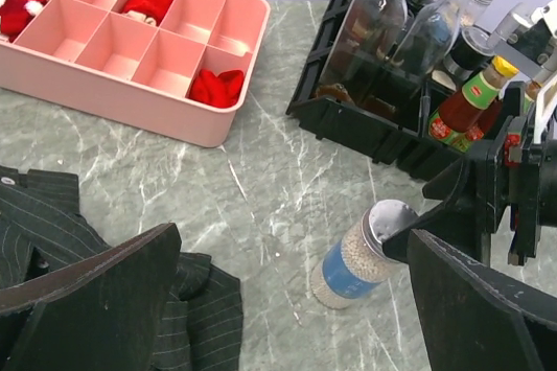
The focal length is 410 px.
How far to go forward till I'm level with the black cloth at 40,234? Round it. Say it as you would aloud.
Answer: Eight centimetres
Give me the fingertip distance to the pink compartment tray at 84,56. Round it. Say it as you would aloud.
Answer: Forty-two centimetres
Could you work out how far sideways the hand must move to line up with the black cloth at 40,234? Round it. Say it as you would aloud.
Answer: Twenty centimetres left
